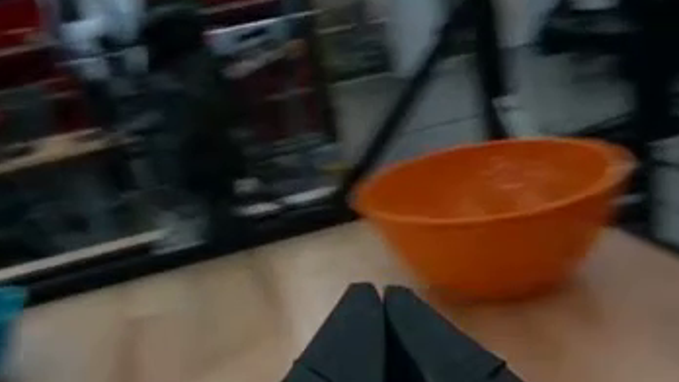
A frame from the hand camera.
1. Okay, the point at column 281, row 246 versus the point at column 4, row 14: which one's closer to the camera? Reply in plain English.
The point at column 281, row 246 is closer.
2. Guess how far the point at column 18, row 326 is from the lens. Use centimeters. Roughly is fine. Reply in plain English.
Looks like 68 centimeters.
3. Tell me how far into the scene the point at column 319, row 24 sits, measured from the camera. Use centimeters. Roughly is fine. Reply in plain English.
Close to 438 centimeters.
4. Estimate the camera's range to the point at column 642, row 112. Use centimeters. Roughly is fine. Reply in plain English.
Looks like 88 centimeters.
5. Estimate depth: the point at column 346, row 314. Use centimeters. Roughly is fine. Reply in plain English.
The camera is 9 centimeters from the point at column 346, row 314.
